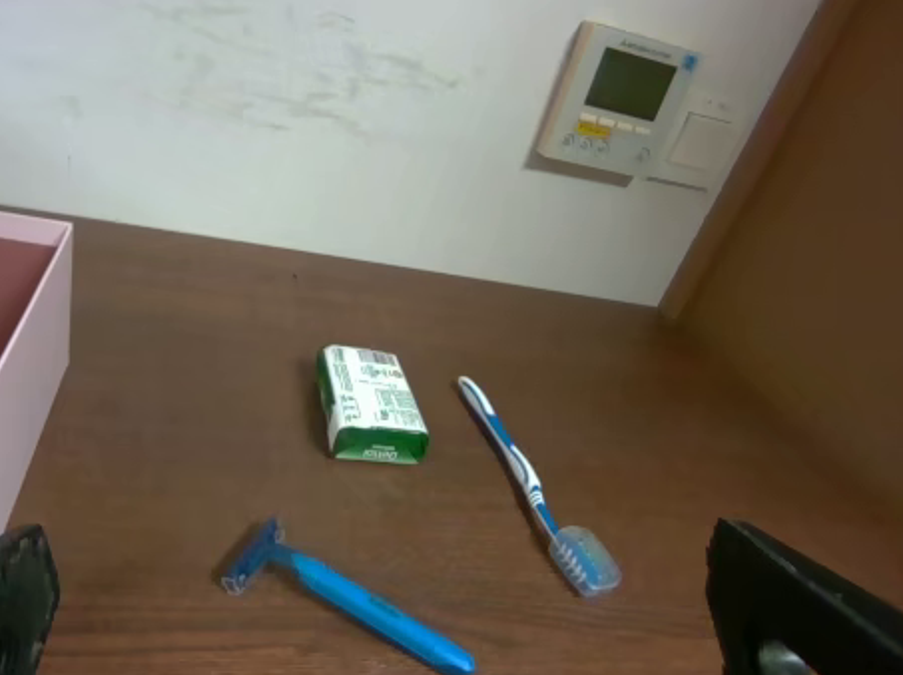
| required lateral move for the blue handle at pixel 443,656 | right |
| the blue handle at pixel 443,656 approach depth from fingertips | 4.7 inches |
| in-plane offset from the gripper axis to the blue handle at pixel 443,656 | right 1.3 inches and down 6.8 inches |
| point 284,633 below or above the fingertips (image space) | below |
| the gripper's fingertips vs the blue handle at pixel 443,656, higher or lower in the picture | higher |
